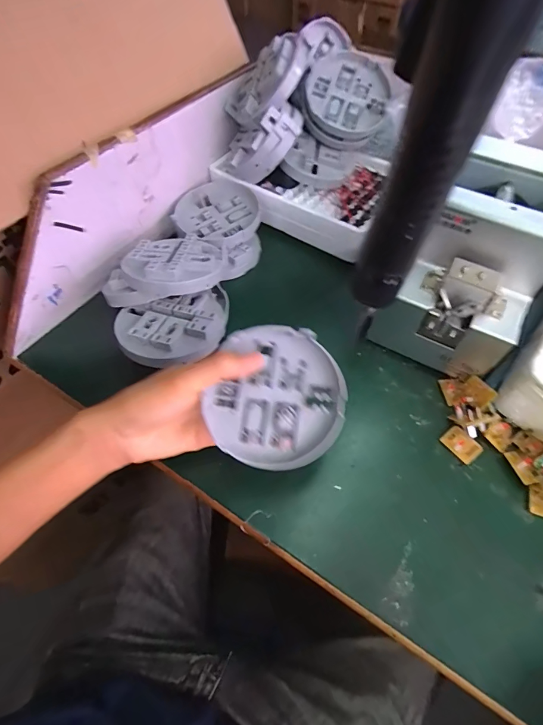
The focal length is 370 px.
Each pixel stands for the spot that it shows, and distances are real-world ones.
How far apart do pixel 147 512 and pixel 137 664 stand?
0.177 m

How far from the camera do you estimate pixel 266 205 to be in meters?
0.464

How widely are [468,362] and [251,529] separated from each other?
251 millimetres

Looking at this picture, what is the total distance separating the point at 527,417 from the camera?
1.066ft

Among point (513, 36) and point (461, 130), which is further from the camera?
point (461, 130)

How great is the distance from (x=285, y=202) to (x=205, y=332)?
0.222 metres

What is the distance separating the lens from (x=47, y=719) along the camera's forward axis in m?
0.293

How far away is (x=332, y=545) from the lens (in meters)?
0.329

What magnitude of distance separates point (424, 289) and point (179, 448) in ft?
0.852

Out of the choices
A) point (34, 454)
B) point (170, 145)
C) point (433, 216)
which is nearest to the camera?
point (433, 216)

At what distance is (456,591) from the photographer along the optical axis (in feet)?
0.967

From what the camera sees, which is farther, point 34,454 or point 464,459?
point 464,459

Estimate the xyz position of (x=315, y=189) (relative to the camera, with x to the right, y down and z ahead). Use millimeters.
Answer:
(59, -225, 488)

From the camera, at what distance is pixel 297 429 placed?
281 millimetres

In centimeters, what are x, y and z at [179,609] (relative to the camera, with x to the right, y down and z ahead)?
(-11.3, 30.4, 45.3)

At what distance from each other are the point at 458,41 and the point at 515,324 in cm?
24.6

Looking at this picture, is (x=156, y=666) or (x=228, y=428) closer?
(x=228, y=428)

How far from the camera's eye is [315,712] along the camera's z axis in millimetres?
396

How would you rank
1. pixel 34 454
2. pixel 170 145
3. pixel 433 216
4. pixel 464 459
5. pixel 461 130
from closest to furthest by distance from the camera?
1. pixel 461 130
2. pixel 433 216
3. pixel 34 454
4. pixel 464 459
5. pixel 170 145

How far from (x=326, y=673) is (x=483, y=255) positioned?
49.8 cm

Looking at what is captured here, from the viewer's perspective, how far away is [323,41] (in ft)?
1.560

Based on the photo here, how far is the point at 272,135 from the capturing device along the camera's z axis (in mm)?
437

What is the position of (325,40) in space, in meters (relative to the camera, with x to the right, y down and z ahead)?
(0.069, -0.407, 0.477)
